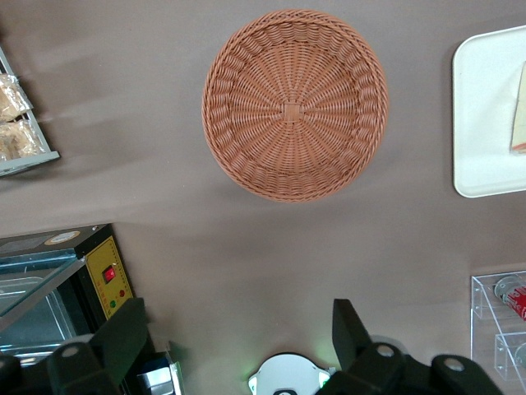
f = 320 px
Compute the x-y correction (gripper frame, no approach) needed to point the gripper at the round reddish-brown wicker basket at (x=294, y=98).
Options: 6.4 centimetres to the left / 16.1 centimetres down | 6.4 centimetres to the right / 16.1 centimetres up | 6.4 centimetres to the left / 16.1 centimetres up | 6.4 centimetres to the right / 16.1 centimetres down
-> 6.4 centimetres to the right / 16.1 centimetres up
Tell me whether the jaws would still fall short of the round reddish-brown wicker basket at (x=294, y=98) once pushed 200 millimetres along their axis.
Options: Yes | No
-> Yes
